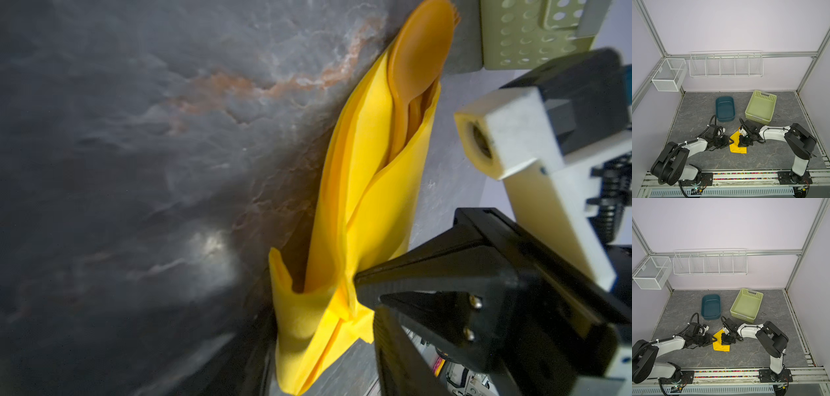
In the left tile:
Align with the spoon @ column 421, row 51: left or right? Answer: right
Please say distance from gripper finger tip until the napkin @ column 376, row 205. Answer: 6.8 centimeters
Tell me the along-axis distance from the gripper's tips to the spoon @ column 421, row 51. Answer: 7.6 centimeters
